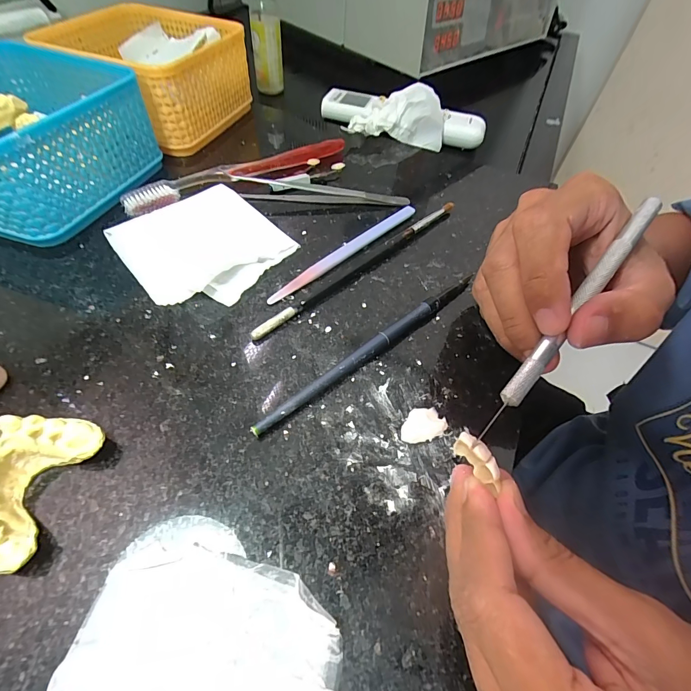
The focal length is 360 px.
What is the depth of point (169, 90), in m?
0.29
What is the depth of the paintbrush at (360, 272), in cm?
24.2
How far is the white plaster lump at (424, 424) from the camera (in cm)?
17.8
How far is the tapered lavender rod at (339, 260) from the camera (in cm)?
25.0
